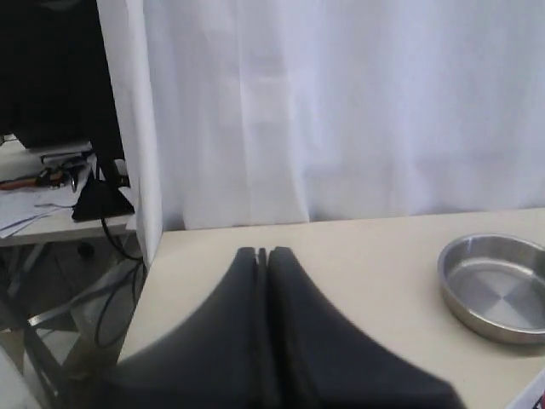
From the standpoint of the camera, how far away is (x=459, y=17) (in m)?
0.587

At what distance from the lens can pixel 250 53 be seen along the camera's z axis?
0.595m

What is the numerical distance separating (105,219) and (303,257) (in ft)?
1.401

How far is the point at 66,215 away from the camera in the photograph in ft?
2.904

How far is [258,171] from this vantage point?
27.96 inches

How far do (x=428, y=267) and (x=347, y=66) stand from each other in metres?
0.336

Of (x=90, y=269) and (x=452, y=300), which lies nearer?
(x=452, y=300)

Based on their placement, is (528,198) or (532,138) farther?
(528,198)

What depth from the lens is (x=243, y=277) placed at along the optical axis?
0.312 ft

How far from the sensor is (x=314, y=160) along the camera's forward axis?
2.335 ft

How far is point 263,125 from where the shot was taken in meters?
0.657

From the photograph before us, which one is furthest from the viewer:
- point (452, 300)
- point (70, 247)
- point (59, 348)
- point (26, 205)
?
point (70, 247)

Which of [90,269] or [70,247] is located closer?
[90,269]

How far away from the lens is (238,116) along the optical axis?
649 mm

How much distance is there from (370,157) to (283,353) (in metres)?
0.663

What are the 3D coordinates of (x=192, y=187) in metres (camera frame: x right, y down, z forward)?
(-0.137, 0.003, 0.738)

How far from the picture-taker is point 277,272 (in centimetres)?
9.9

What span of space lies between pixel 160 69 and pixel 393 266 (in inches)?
18.54

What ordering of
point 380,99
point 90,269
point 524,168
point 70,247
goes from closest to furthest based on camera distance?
1. point 380,99
2. point 524,168
3. point 90,269
4. point 70,247

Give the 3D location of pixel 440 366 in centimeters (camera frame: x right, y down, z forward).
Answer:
(21.0, 22.4, 52.3)

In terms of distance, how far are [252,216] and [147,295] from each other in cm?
22.4

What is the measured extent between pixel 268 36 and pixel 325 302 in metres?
0.545

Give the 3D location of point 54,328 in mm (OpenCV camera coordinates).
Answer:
(-681, 451, 1337)
